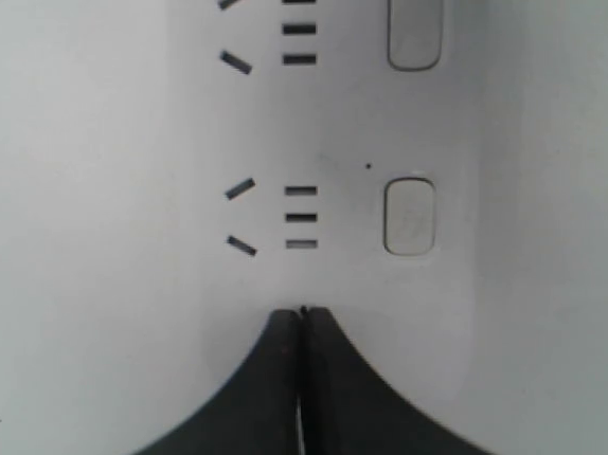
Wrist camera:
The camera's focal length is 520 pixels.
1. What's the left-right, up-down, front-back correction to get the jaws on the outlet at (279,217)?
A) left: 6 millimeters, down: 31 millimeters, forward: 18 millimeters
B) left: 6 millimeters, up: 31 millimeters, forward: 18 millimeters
B)
